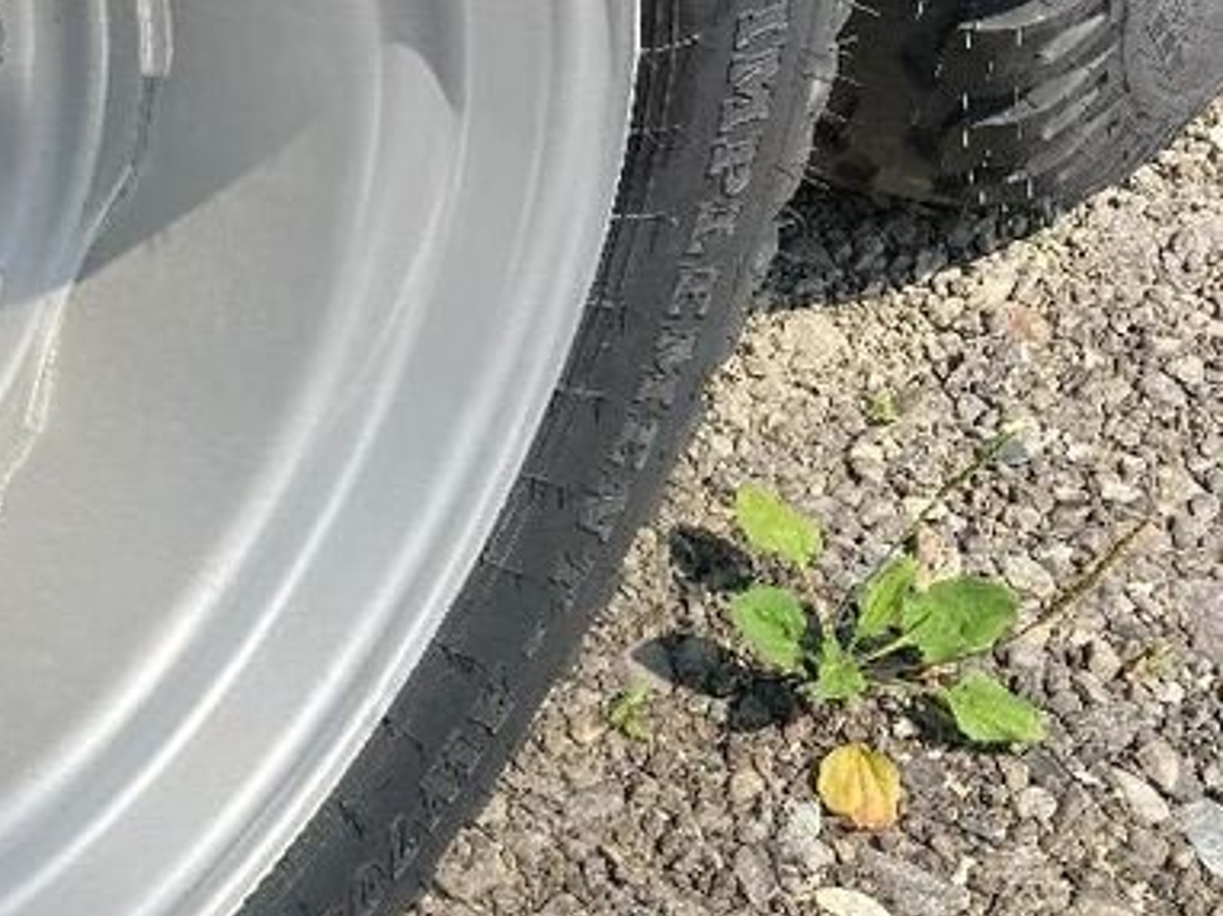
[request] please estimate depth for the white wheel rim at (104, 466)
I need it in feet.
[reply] I'd estimate 4.0 feet.
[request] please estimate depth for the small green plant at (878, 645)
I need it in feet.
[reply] I'd estimate 4.7 feet.
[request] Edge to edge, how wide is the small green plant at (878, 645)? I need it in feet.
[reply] Best guess: 0.4 feet.
